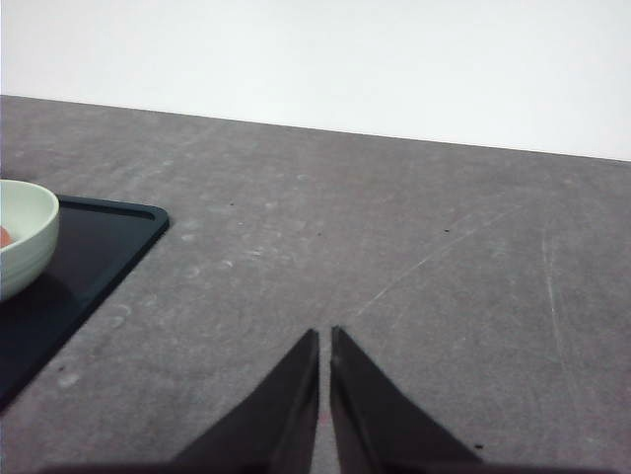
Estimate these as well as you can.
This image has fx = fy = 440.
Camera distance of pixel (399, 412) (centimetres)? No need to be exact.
8 cm
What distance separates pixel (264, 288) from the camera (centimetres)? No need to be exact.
35 cm
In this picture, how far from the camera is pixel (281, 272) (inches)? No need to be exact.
15 in
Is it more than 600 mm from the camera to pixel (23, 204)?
no
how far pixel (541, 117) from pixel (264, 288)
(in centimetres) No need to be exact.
53 cm
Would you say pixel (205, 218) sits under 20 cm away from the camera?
no
